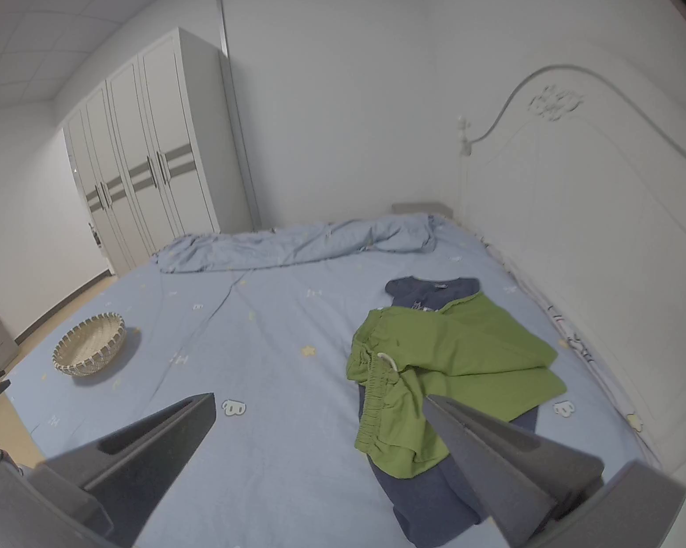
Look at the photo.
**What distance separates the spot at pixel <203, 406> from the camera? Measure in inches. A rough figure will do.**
3

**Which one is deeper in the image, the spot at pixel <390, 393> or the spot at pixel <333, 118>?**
spot at pixel <333, 118>

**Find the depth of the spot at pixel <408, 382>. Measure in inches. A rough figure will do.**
13

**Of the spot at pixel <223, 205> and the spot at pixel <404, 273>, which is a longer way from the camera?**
spot at pixel <223, 205>

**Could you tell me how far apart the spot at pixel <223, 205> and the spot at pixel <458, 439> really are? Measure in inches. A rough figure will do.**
69

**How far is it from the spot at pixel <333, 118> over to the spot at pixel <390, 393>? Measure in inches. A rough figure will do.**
70

